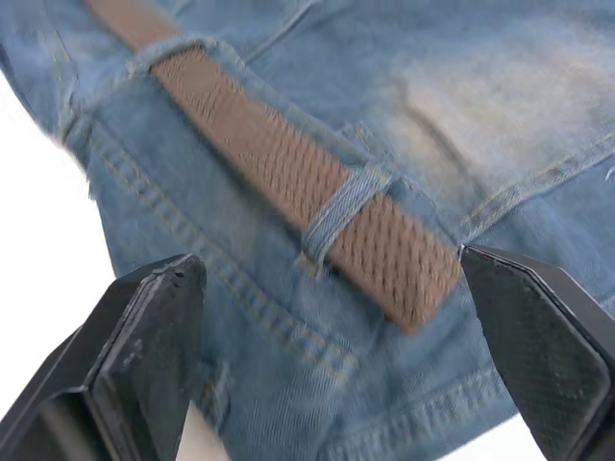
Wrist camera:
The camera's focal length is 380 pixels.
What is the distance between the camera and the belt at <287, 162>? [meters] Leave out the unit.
0.15
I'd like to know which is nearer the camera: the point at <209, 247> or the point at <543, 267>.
point at <543, 267>
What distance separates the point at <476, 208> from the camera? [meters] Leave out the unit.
0.15
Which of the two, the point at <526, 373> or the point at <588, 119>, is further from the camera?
point at <588, 119>
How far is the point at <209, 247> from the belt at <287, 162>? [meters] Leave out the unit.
0.04
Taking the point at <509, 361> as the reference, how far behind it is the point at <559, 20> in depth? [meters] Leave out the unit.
0.13
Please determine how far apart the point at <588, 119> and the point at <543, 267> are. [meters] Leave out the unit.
0.14
